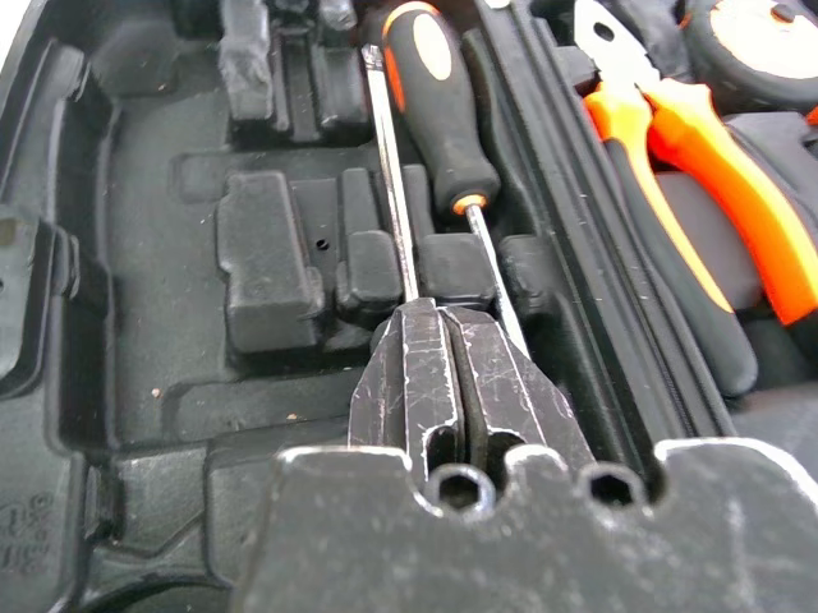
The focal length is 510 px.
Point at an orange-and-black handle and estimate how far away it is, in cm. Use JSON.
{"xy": [433, 102], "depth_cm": 15.3}
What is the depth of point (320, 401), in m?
0.124
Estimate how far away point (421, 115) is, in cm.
15.3
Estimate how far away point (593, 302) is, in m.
0.124
